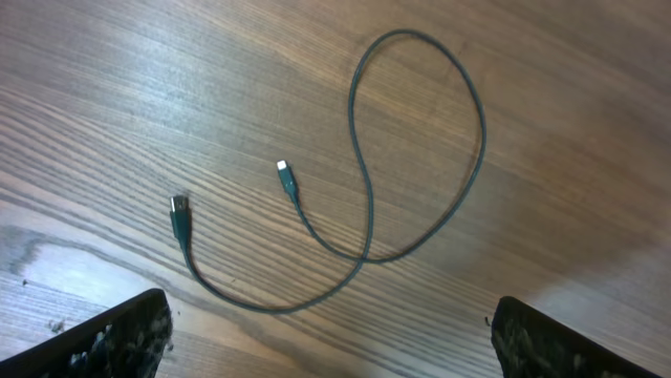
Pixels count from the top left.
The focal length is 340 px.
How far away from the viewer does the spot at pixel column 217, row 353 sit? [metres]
0.325 metres

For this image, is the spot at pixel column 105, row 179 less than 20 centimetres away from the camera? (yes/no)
No

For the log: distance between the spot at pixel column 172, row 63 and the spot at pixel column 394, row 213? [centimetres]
25.2 centimetres

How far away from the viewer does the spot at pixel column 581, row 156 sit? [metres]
0.371 metres

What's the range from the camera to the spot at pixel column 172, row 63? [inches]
12.1 inches

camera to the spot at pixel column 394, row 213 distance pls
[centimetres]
34.3 centimetres

